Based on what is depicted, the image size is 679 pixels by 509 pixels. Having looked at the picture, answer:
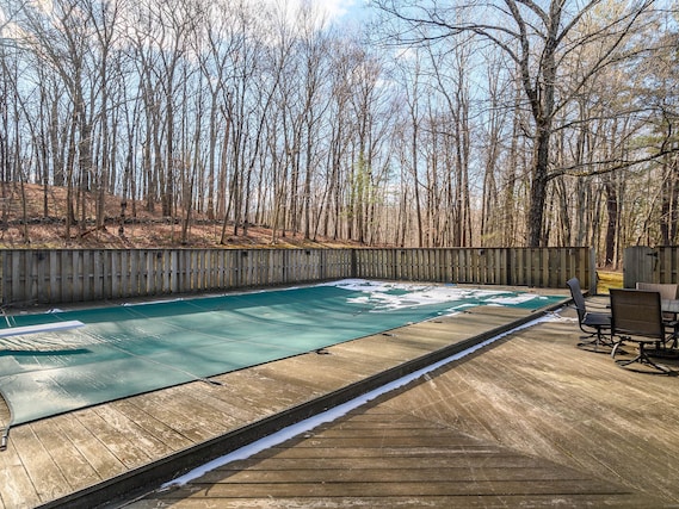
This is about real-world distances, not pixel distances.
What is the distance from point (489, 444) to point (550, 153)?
17.3m

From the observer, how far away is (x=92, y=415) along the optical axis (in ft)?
7.23

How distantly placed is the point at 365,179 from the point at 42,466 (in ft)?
66.5

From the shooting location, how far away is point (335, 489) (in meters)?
1.70

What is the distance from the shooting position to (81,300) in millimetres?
6423

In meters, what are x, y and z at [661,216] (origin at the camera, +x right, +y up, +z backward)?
(10.54, 1.25, -13.10)

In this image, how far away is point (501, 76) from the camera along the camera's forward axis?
16662mm

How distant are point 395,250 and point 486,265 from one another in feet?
8.33

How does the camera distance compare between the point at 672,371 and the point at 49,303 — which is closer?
the point at 672,371

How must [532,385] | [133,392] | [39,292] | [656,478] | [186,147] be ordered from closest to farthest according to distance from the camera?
1. [656,478]
2. [133,392]
3. [532,385]
4. [39,292]
5. [186,147]

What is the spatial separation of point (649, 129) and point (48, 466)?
17.9 m

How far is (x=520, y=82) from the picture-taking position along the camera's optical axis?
9805 millimetres

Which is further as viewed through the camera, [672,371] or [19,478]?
[672,371]

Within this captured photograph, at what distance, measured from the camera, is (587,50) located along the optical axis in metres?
11.8

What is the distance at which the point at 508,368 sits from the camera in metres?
3.56

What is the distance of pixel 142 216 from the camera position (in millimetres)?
16836

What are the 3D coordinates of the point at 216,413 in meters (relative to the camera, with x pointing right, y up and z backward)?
(-0.74, -0.95, -2.28)

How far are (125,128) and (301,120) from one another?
8.60 m

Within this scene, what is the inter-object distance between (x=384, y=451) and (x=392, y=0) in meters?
8.58

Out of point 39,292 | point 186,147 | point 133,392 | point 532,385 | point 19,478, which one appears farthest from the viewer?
point 186,147

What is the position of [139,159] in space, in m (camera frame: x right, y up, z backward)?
(-11.04, 5.25, -20.83)

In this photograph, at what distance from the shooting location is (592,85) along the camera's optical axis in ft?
30.7
